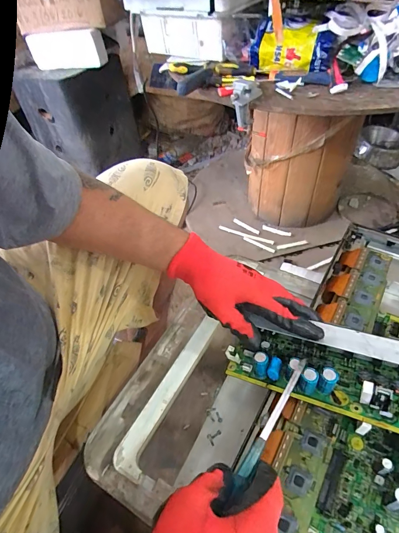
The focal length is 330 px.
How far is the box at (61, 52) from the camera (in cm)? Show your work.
Endpoints: (30, 53), (105, 47)
Actual span: about 24.7 cm
Span in the image = sqrt((105 - 30)^2 + (53 - 47)^2) = 75 px
Distance = focal length * actual span / span in the image = 330 * 24.7 / 75 = 108.7 cm
